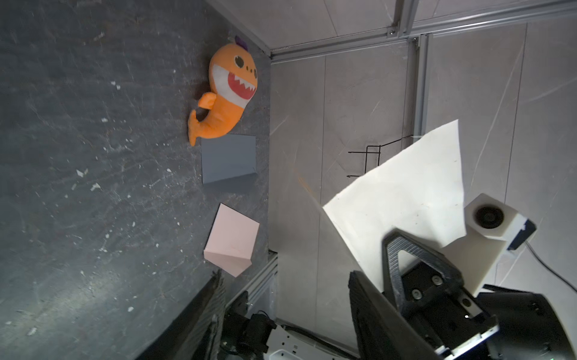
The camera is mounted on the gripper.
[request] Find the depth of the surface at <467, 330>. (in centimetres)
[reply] 16.0
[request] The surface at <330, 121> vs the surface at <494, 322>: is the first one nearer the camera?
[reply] no
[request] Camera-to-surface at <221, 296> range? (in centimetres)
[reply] 9.4
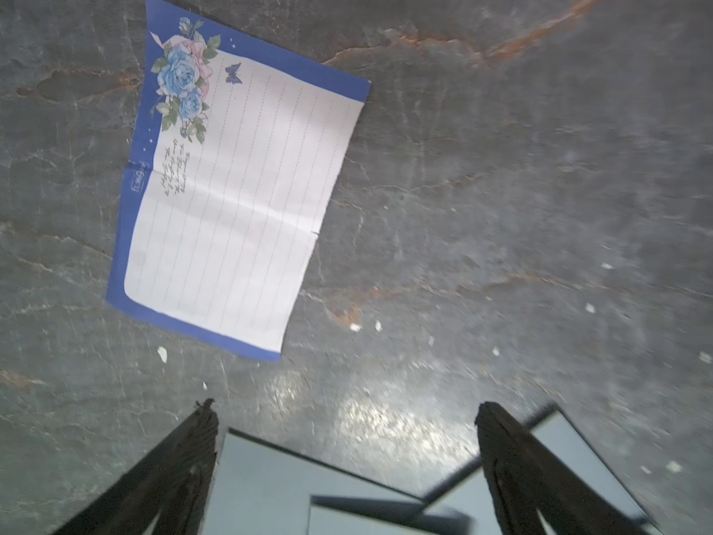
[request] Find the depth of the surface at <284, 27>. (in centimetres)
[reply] 15.5
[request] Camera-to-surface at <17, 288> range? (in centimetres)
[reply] 19.0
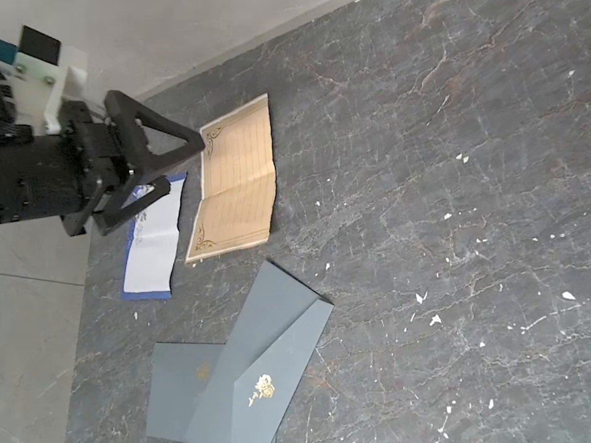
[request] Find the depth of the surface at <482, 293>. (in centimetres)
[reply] 32.6
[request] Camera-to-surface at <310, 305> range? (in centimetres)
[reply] 43.8
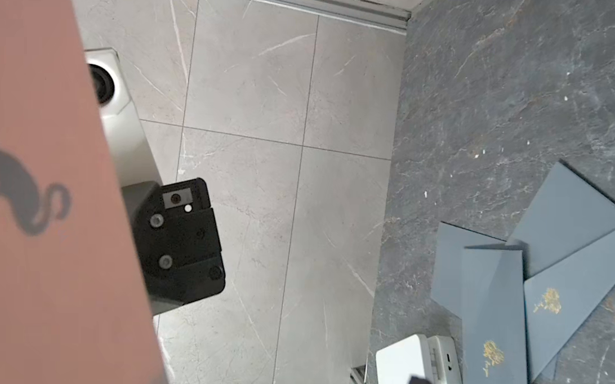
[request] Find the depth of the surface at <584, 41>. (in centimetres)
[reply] 38.3
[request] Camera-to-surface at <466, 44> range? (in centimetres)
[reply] 57.3
